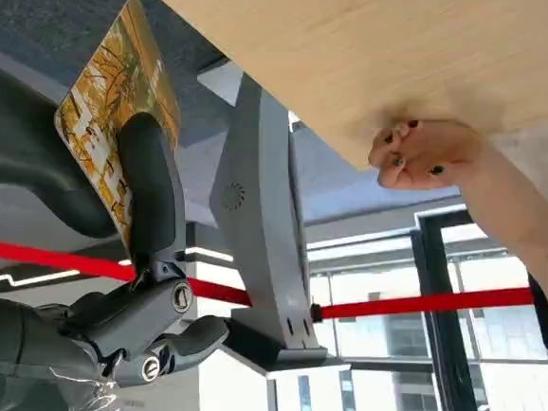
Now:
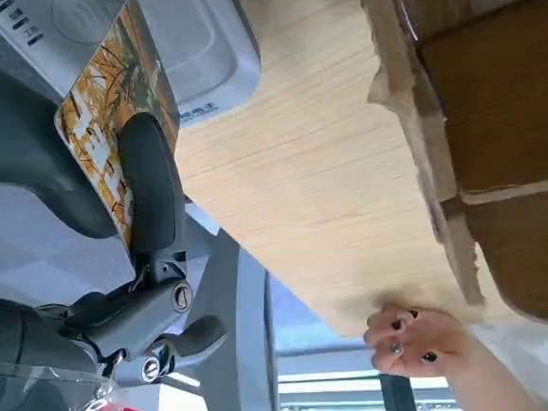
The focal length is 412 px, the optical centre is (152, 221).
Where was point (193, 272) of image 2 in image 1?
[212, 149]
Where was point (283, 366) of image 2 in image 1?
[312, 234]
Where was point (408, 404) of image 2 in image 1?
[439, 258]
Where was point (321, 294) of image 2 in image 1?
[330, 117]
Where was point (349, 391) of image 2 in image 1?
[381, 251]
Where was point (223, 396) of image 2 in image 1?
[252, 256]
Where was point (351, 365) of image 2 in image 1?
[382, 226]
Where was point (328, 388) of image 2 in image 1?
[359, 251]
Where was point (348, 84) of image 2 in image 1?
out of view
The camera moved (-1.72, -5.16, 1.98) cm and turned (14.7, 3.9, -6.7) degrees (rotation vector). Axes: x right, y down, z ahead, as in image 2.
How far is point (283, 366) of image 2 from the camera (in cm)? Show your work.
In image 1: (312, 234)
Lens distortion: small
Corrected for the turn = (312, 234) rotated by (-14.7, -3.9, 6.7) degrees = (278, 359)
Disparity in y = 359 − 366 = -7 px, too small to triangulate
Depth by eye ≈ 332.8 cm
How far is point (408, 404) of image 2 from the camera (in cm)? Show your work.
In image 1: (439, 258)
Lens distortion: small
Corrected for the turn = (439, 258) rotated by (-14.7, -3.9, 6.7) degrees = (404, 399)
Disparity in y = 399 − 404 = -5 px, too small to triangulate
Depth by eye ≈ 297.5 cm
